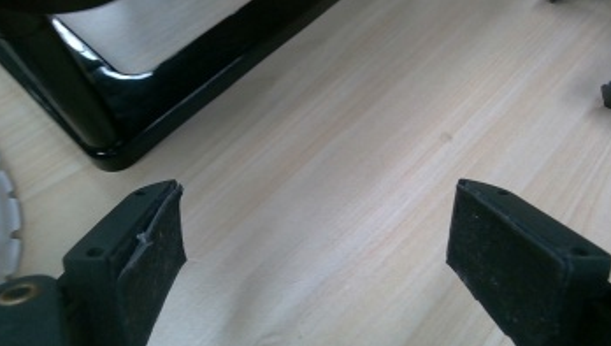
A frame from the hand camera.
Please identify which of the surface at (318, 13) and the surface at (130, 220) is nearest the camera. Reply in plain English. Of the surface at (318, 13) and the surface at (130, 220), nearest the camera position is the surface at (130, 220).
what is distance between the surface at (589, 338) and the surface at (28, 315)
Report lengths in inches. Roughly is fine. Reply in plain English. Going straight from the surface at (589, 338) to the surface at (28, 315) covers 4 inches.
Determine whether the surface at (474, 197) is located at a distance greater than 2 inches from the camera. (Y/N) Y
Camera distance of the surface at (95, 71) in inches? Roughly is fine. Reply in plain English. The camera sees the surface at (95, 71) at a depth of 7 inches.
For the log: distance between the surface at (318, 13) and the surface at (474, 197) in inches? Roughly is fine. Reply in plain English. Between the surface at (318, 13) and the surface at (474, 197), the distance is 7 inches.
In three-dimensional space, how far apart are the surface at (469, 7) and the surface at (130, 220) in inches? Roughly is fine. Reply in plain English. The Euclidean distance from the surface at (469, 7) to the surface at (130, 220) measures 9 inches.
